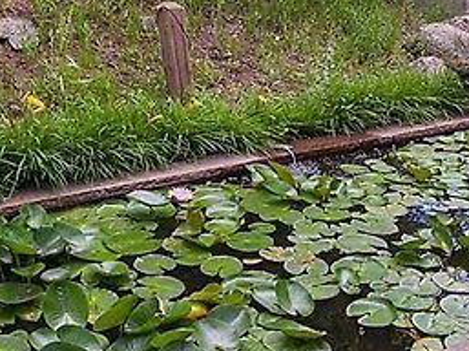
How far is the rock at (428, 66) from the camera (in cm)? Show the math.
Edge pixels: (410, 64), (445, 64)
Actual size ≈ 25.4 cm
Apparent size = 445 - 410 = 35 px
Focal length ≈ 690 px
Depth = focal length * actual size / apparent size = 690 * 25.4 / 35 = 500.7 cm
